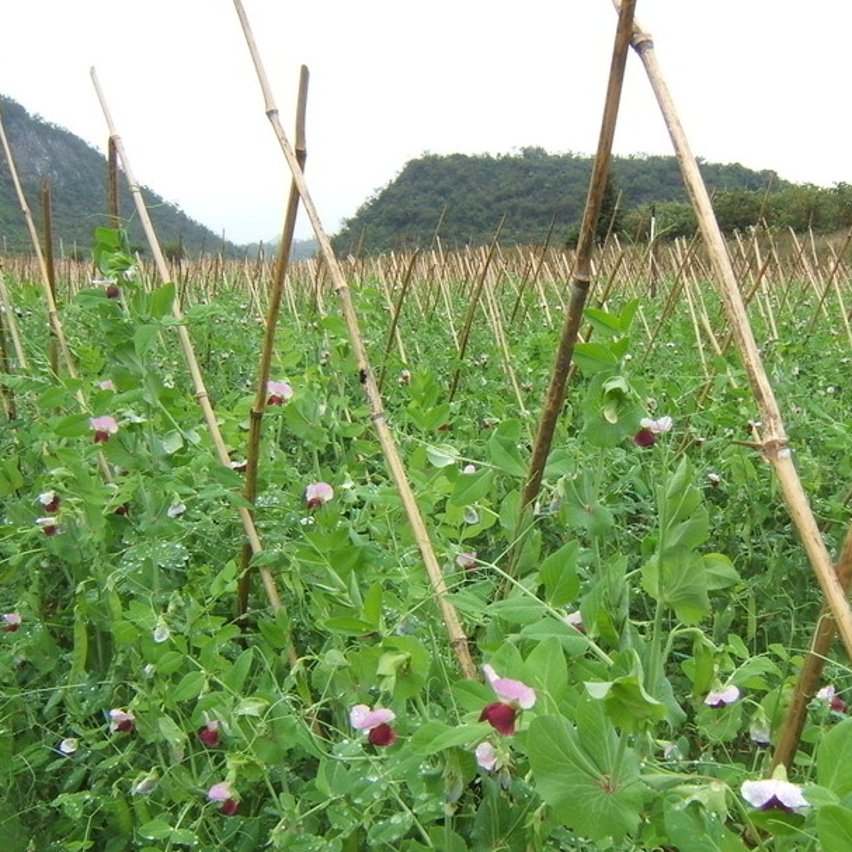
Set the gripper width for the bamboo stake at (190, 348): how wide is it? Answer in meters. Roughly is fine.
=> roughly 0.02 meters
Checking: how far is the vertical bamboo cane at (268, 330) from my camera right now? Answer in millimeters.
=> It's 2071 millimeters away.
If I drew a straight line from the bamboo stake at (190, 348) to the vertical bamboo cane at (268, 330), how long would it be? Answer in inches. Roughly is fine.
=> Roughly 16 inches in a straight line.
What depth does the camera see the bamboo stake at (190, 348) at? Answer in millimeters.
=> Estimated at 2376 millimeters.
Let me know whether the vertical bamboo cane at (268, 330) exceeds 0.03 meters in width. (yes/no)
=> No.
